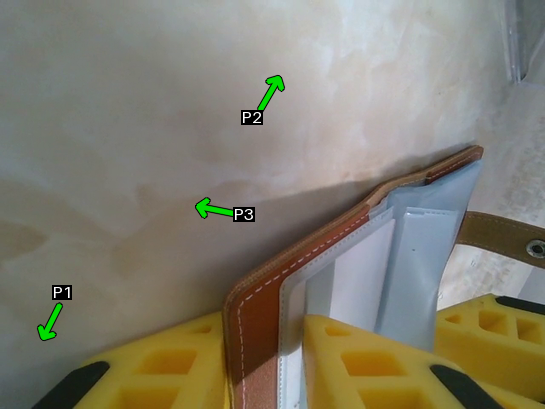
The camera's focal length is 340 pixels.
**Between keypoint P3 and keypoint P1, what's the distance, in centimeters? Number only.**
3.8

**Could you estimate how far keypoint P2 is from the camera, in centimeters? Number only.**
7.3

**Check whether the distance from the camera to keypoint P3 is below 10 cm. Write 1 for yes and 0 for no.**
1

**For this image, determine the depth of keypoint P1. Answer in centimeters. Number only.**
6.1

